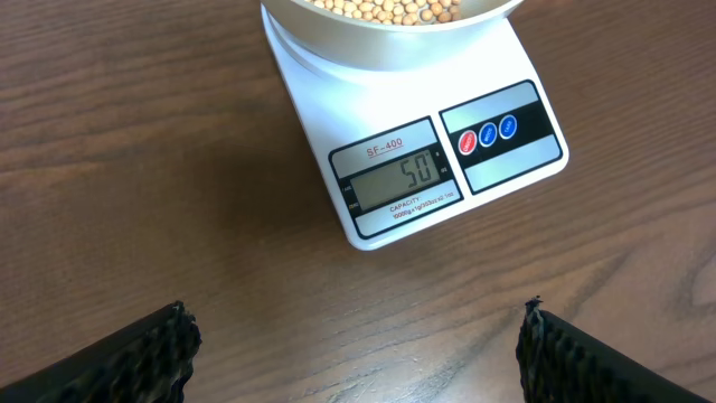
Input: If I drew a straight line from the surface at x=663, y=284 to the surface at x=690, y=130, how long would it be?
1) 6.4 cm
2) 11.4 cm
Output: 2
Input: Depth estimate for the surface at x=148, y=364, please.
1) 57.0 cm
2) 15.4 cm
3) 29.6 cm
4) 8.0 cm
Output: 4
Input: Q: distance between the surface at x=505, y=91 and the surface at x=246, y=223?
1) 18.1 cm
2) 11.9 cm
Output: 1
